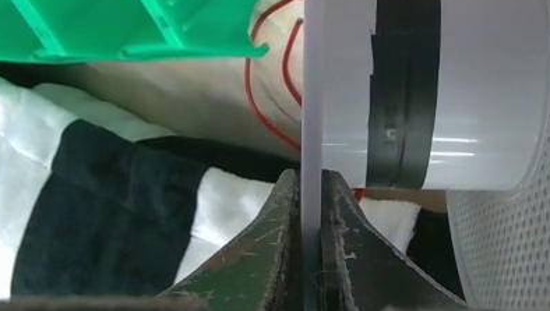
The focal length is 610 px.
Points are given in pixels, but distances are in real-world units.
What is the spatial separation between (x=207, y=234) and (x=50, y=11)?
0.545 feet

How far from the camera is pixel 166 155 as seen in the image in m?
0.415

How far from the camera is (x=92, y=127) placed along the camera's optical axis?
46.7 cm

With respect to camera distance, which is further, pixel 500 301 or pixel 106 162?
pixel 106 162

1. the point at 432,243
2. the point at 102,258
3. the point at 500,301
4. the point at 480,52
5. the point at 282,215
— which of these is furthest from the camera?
the point at 102,258

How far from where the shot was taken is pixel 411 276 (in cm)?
8.4

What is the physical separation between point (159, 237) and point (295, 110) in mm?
125

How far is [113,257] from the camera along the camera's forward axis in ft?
1.377

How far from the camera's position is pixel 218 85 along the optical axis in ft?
1.525

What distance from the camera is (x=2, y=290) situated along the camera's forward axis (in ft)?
1.558

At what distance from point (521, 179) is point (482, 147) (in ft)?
0.061

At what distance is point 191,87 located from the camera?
486 mm

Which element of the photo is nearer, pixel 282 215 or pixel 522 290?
pixel 282 215

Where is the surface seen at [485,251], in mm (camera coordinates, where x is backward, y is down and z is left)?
(-210, 34, -74)

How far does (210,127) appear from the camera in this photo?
0.514 meters

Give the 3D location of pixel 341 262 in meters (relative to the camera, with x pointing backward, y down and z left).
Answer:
(-0.090, 0.015, -0.010)

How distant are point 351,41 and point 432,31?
0.86 inches

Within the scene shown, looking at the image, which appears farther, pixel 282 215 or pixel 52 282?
pixel 52 282

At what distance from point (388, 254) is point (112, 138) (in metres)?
0.389

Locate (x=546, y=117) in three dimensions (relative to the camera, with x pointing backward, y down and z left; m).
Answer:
(-0.154, -0.010, -0.072)

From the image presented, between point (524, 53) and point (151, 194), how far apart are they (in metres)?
0.301

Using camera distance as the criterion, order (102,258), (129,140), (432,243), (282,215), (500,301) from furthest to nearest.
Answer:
1. (129,140)
2. (102,258)
3. (432,243)
4. (500,301)
5. (282,215)

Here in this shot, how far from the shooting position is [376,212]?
33.5 centimetres
